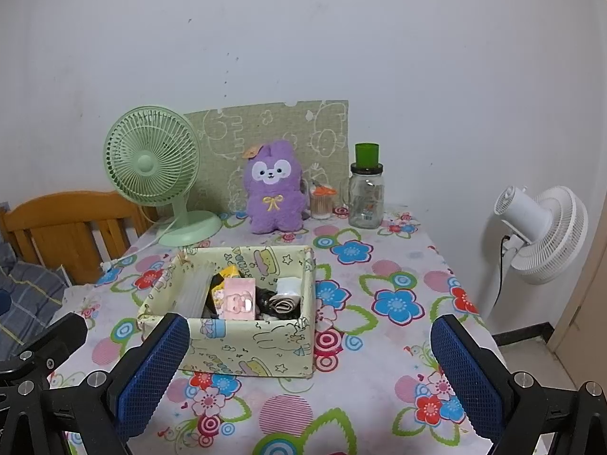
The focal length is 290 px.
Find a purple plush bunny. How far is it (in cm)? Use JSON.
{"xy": [273, 172], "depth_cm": 64.5}
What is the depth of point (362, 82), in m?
0.63
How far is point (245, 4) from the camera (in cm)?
53.6
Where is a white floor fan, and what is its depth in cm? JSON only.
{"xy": [549, 226], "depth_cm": 56.4}
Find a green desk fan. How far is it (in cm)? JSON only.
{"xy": [151, 151], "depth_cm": 48.7}
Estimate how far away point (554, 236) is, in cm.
53.6
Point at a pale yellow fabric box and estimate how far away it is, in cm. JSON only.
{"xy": [278, 348], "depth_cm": 28.3}
